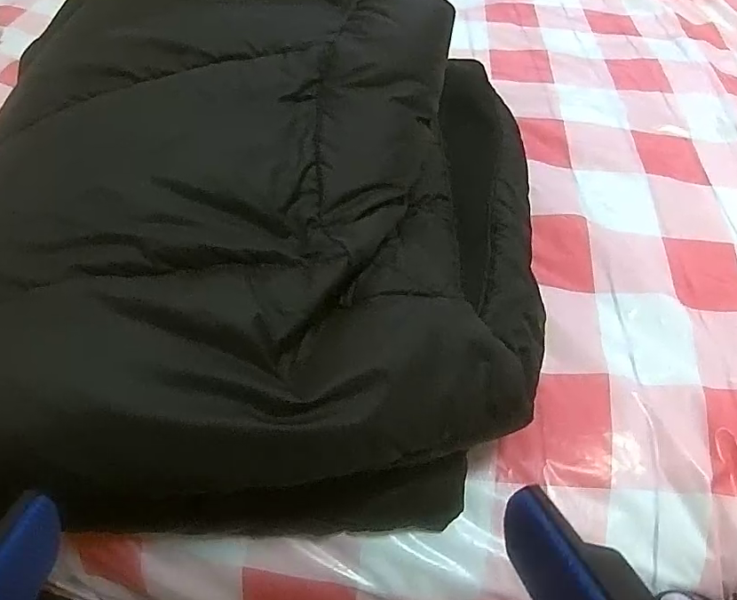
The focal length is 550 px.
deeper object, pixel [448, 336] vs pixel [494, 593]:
Pixel [494, 593]
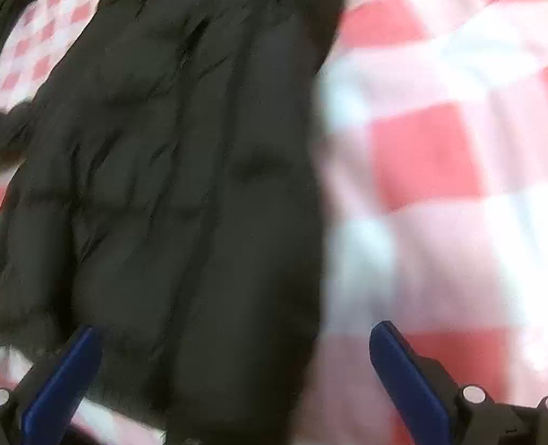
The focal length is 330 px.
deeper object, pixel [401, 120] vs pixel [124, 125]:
Pixel [124, 125]
